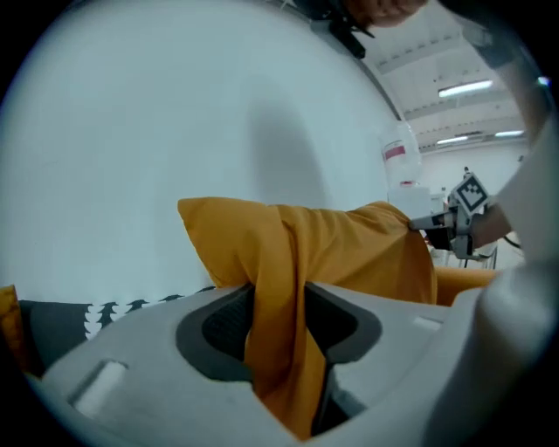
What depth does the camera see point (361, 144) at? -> approx. 22.4 in
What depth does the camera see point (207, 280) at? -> approx. 8.6 in
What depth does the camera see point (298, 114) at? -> approx. 13.5 in
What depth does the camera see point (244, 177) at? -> approx. 10.4 in
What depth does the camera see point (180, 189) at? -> approx. 7.9 in
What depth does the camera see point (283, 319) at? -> approx. 3.9 in
